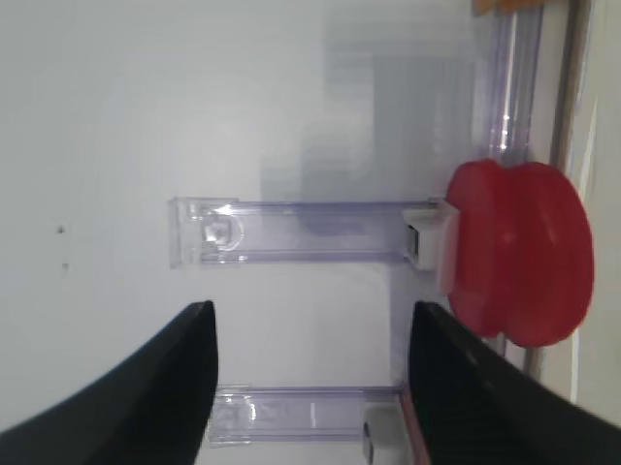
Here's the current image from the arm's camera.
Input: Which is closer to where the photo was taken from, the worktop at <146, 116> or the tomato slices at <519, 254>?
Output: the tomato slices
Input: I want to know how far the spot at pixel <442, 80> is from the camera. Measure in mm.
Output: ~245 millimeters
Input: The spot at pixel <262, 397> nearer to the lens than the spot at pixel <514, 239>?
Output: no
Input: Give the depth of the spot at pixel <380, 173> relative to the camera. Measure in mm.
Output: ~256 millimeters
